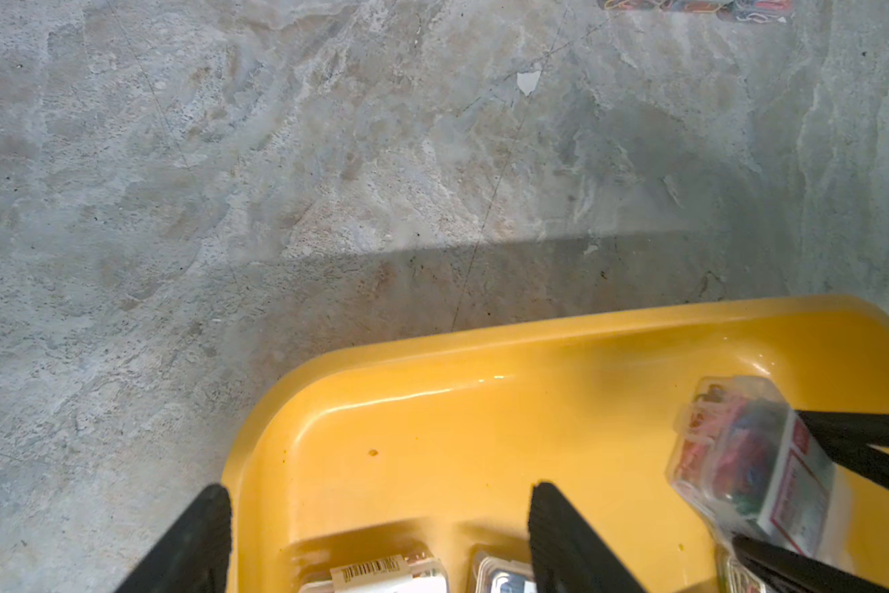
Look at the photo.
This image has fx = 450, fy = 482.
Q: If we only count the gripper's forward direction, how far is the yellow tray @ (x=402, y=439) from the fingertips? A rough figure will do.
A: The axial distance from the jaws to the yellow tray is 104 mm.
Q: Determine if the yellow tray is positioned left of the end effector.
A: no
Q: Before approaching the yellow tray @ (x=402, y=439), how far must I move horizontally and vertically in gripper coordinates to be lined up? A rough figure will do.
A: The alignment correction needed for the yellow tray @ (x=402, y=439) in gripper coordinates is 12 mm right and 102 mm down.
